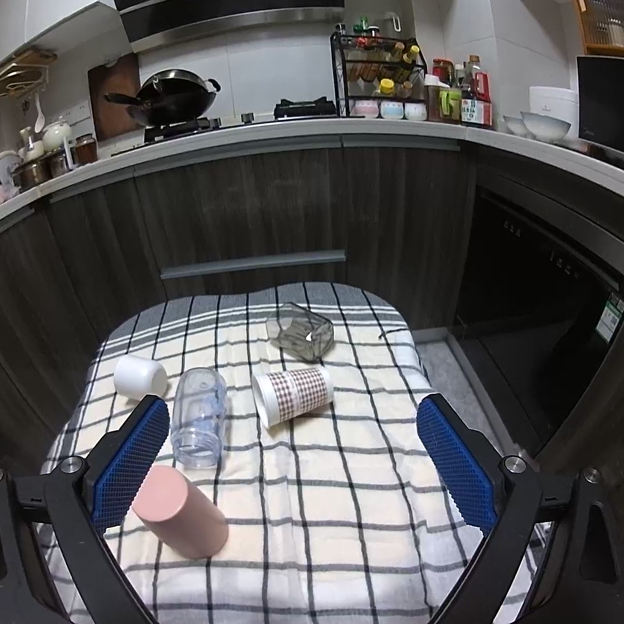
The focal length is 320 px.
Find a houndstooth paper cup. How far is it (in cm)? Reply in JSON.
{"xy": [283, 395], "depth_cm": 36.2}
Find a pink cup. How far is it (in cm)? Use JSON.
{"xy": [172, 507], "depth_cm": 20.1}
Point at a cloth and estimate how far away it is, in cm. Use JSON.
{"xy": [346, 522], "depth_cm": 27.0}
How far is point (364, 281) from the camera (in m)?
0.983
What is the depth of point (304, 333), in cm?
47.2
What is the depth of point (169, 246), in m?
0.894
